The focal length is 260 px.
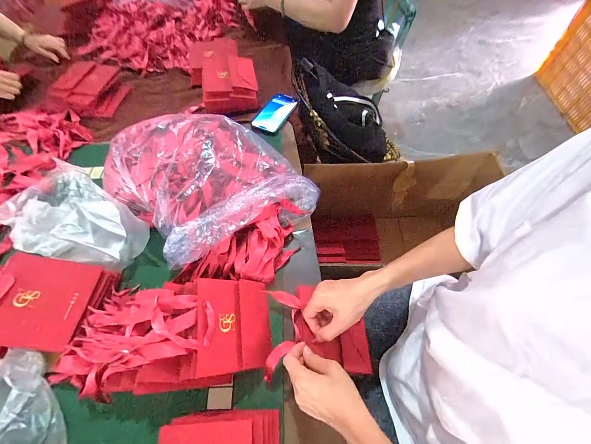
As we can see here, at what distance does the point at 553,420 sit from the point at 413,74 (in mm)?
1729

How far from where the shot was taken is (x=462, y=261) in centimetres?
41.1

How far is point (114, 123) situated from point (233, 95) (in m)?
0.367

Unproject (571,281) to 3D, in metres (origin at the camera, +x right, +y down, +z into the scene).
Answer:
(0.226, 0.049, 0.214)

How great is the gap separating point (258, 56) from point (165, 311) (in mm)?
917

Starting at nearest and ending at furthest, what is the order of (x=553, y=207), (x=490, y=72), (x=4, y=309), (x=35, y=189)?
(x=553, y=207) < (x=4, y=309) < (x=35, y=189) < (x=490, y=72)

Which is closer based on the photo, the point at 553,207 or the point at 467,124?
the point at 553,207

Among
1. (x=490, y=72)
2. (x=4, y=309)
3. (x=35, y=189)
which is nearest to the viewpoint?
(x=4, y=309)

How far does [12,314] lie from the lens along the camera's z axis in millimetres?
411

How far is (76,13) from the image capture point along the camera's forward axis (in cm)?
90.7

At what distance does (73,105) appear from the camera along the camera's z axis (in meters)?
0.771

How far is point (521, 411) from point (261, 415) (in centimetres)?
32.3

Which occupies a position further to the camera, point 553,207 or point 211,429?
point 211,429

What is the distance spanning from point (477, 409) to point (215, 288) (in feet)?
1.192

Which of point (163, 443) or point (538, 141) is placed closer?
point (163, 443)

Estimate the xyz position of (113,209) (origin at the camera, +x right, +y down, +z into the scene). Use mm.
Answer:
(-339, -23, 487)

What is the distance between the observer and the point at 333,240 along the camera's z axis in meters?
1.207

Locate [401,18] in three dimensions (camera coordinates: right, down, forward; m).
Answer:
(0.411, -0.790, 1.013)

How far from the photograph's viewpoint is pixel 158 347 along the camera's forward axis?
36.3cm

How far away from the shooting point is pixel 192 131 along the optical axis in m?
0.504

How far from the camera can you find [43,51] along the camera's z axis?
34.30 inches

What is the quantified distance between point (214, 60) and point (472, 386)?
3.099 feet

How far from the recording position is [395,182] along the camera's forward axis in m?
0.828
